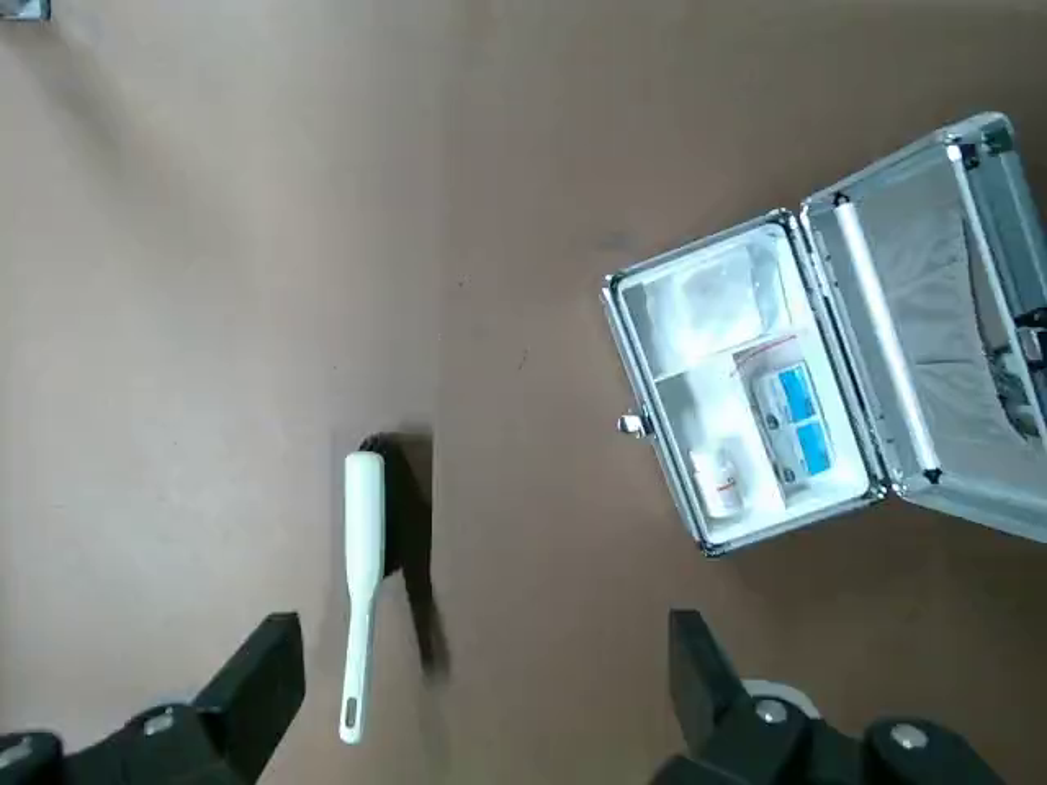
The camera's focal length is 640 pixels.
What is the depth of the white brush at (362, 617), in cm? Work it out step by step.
Real span ≈ 26.6 cm
Edge pixels: (360, 738), (365, 452)
Apparent span = sqrt((365 - 360)^2 + (738 - 452)^2) = 286 px
Depth = focal length * real span / apparent span = 640 * 26.6 / 286 = 59.5 cm
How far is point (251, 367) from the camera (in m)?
0.658
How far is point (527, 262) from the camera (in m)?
0.626
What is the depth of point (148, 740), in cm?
9.3
